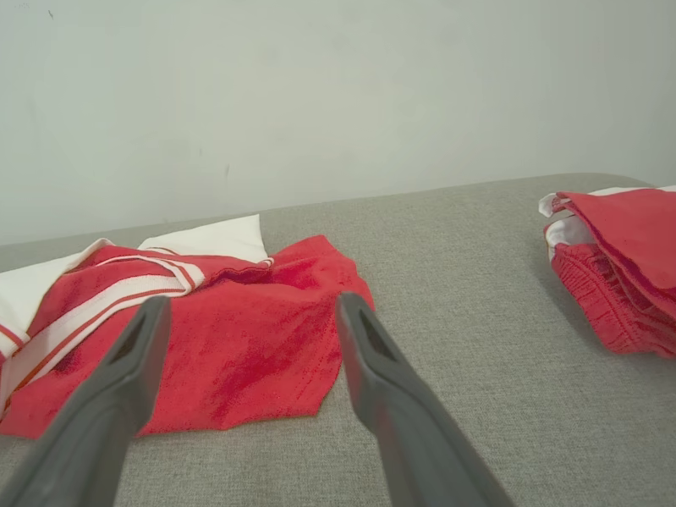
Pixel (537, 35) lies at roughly 0.582 meters from the camera.
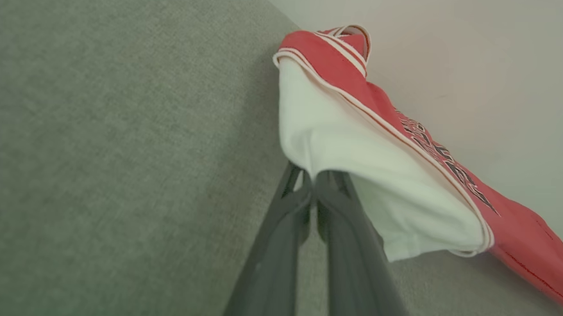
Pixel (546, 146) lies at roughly 0.466 meters from the camera.
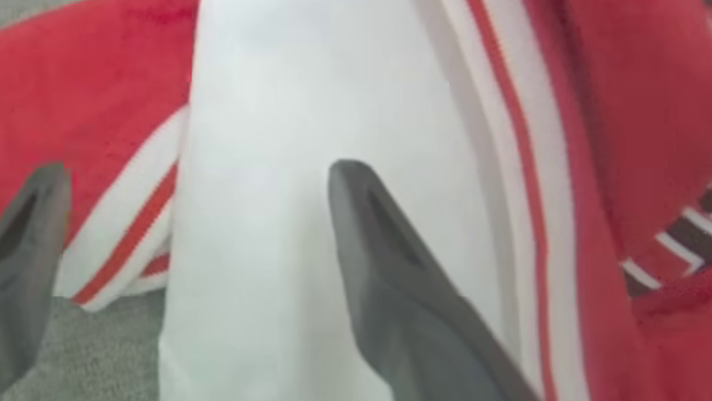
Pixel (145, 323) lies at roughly 0.155 meters from the camera.
